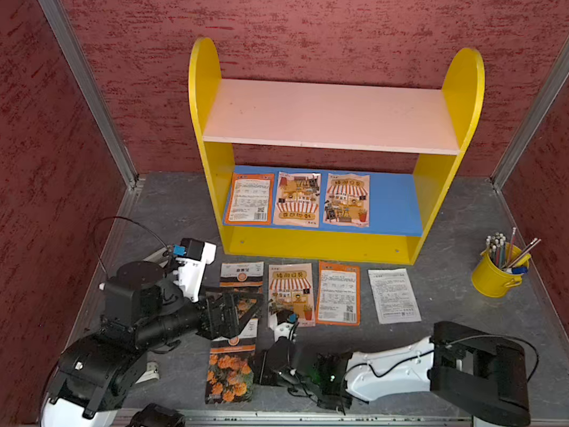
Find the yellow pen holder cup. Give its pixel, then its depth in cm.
(493, 282), 91.1 cm
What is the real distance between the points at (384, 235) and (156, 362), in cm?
64.8
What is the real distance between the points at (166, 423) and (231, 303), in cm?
28.6
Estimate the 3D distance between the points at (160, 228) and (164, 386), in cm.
44.4
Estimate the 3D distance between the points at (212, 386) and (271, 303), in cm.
22.9
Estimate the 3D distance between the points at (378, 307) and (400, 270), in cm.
13.3
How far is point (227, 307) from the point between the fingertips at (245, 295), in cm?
8.4
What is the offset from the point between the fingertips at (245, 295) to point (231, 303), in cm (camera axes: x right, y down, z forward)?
-0.5, -1.1, -10.0
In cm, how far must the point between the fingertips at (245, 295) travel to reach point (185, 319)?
12.6
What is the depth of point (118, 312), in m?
0.470
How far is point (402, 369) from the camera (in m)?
0.528
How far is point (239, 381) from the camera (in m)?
0.819
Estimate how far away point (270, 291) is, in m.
0.972
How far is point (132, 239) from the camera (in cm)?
108.1
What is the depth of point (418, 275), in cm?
101.7
